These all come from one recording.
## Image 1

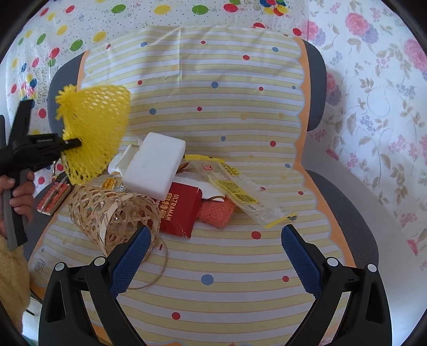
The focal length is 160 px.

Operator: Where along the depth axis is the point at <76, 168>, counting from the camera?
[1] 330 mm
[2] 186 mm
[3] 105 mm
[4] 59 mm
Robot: [2]
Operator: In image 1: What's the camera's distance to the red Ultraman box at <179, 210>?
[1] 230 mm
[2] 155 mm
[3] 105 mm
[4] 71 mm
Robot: [1]
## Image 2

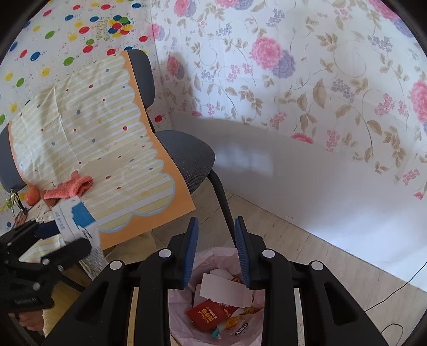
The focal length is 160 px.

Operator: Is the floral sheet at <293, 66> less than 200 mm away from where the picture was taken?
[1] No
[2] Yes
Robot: [1]
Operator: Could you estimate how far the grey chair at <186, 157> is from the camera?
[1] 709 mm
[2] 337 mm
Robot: [2]
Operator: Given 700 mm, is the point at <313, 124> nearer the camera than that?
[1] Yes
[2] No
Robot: [1]
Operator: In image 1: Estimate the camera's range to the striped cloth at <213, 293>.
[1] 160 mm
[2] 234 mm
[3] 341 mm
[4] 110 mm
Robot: [1]
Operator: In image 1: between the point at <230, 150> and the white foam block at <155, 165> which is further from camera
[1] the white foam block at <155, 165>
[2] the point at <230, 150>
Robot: [2]
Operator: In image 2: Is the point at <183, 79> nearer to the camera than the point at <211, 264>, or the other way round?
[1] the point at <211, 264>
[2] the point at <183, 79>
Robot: [1]
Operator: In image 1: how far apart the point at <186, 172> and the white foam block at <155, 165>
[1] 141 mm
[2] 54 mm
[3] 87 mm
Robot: [3]
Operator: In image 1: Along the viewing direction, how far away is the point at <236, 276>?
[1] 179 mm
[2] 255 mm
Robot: [1]
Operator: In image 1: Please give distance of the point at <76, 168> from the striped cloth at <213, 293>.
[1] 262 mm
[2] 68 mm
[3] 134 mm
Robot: [1]
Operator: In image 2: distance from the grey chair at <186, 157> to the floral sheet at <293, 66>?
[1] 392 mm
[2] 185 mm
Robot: [1]
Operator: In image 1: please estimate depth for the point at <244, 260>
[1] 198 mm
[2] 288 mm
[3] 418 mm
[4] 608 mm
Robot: [1]
